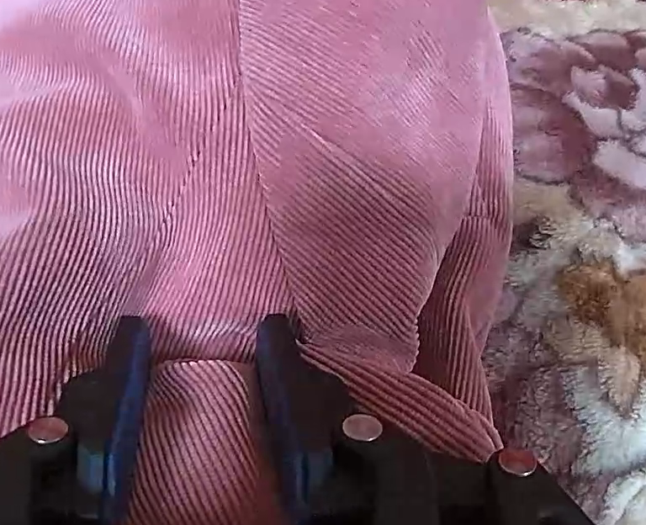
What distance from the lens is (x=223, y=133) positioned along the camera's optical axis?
119mm

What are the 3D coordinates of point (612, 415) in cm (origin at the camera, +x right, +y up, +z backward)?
(9.2, -4.9, -13.8)

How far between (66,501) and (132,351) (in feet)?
0.124

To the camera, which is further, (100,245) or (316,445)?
(100,245)

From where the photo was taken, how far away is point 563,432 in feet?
0.460

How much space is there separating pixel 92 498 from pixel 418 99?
0.113 metres

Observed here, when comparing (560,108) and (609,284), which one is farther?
(560,108)

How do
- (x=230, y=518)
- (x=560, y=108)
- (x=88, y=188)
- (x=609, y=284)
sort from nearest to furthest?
(x=230, y=518) → (x=88, y=188) → (x=609, y=284) → (x=560, y=108)

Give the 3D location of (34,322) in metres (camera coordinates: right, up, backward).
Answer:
(-0.060, -0.014, -0.098)

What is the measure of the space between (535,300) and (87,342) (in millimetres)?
136

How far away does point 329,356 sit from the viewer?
0.354ft

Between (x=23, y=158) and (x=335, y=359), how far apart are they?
8.8cm

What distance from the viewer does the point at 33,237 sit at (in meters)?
0.101

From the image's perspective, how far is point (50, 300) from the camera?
100 mm

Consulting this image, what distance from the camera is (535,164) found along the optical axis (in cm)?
18.6

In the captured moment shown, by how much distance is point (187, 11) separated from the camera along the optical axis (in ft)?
0.412

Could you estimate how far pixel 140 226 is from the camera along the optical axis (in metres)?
0.113

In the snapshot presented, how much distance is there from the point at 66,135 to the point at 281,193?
0.182ft

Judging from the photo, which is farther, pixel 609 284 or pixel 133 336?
pixel 609 284

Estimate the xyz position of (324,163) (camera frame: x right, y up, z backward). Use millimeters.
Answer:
(1, 22, -117)

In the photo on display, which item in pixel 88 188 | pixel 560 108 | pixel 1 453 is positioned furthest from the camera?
pixel 560 108

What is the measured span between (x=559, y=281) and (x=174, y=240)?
0.126 m

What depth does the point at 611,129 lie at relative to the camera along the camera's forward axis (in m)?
0.187
